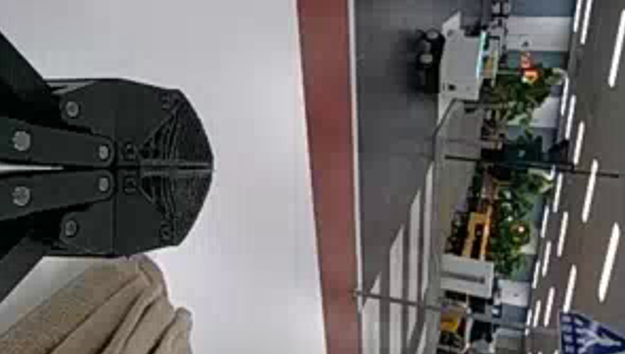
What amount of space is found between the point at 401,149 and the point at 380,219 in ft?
2.832

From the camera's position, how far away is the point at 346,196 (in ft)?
11.034

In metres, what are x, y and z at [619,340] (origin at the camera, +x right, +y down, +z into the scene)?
(2.029, 1.084, 2.824)

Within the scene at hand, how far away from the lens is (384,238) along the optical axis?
4.453 metres

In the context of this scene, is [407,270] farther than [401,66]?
Yes

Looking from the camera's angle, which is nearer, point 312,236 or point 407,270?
point 312,236

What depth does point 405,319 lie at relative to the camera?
569.3cm

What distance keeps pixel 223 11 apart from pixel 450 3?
22.856 ft

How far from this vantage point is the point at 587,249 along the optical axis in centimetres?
727.2

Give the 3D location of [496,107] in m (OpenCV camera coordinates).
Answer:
(3.491, -1.325, 8.323)

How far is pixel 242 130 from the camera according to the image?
44.8 centimetres

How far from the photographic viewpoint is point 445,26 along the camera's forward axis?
6.306m

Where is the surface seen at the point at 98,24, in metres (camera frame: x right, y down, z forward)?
(-0.129, -0.093, 0.293)

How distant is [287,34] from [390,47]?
368.5 cm

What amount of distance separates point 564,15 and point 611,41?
5.446 meters

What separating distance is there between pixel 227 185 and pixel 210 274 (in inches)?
3.26

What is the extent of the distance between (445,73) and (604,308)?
13.406 feet

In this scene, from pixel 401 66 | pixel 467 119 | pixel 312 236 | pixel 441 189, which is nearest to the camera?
pixel 312 236

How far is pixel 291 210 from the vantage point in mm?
562

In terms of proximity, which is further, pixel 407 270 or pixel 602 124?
pixel 602 124

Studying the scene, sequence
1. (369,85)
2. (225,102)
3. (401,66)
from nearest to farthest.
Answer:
(225,102) → (369,85) → (401,66)

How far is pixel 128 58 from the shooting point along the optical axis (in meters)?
0.316

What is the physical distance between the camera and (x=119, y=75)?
0.313 metres
